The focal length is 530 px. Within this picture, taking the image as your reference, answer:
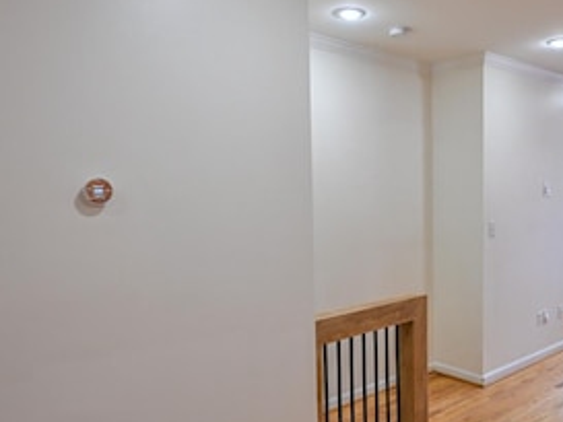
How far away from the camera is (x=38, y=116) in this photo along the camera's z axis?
1.74m

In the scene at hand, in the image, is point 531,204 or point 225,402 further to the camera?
point 531,204

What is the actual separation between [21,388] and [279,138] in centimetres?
122

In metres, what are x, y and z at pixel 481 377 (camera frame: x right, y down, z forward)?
(1.59, 1.32, 3.89)

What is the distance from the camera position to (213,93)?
2041mm

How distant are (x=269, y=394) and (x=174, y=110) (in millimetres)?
1169

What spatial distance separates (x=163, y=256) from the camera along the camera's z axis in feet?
6.34

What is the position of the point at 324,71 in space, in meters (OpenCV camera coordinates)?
(0.34, -0.96, 3.67)

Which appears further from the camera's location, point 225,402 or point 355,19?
point 355,19

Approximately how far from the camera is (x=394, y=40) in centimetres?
358

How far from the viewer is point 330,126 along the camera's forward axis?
3711 millimetres

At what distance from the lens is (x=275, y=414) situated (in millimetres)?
2195

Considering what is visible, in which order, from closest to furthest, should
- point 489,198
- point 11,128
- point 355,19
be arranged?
1. point 11,128
2. point 355,19
3. point 489,198

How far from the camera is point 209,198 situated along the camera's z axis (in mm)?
2026

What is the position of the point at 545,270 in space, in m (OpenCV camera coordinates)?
(2.40, 0.54, 4.39)

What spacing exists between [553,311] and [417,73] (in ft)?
8.35

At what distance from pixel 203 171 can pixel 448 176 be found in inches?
104

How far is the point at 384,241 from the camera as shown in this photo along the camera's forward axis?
401 cm

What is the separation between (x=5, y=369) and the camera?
1.69 metres

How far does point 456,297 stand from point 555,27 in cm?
212

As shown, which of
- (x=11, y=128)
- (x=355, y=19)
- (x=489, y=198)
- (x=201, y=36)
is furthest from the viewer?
(x=489, y=198)

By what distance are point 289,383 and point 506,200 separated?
2.63m

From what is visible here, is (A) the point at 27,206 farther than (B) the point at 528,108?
No
